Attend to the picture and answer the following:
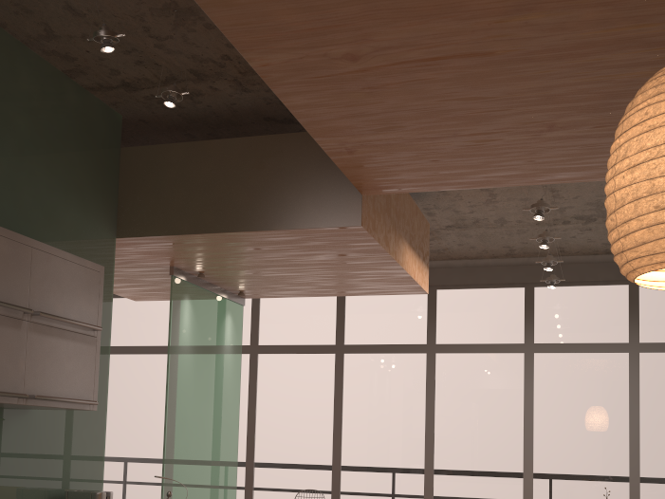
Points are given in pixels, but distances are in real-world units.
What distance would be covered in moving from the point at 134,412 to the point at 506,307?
4483 mm

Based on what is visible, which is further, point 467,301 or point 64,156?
point 467,301

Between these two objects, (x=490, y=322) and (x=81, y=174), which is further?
(x=490, y=322)

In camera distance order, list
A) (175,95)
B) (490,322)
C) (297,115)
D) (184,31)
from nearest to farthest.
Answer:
(297,115)
(175,95)
(184,31)
(490,322)

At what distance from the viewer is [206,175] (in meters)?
5.12

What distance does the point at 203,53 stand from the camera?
14.9 ft

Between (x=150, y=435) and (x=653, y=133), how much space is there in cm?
876

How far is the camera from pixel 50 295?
3.88 meters

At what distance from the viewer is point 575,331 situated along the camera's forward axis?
28.1 feet

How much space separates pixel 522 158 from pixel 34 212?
8.21ft

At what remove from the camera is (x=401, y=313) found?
9.11 metres

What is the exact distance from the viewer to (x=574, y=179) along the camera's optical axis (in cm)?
443

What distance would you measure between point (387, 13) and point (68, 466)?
3067mm

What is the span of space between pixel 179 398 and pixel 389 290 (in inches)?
73.5

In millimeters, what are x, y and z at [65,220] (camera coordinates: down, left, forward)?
(-158, 1482, 4703)

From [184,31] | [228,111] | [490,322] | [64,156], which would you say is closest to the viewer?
[184,31]

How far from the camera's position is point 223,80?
4835 millimetres

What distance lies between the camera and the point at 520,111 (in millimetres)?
3595

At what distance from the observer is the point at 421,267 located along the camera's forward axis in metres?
6.50

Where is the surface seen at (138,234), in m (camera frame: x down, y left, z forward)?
(-0.09, 1.19, 5.16)

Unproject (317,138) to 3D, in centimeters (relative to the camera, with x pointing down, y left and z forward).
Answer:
(-50, 7, 395)

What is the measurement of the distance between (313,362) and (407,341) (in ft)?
3.56

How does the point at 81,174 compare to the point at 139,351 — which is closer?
the point at 81,174
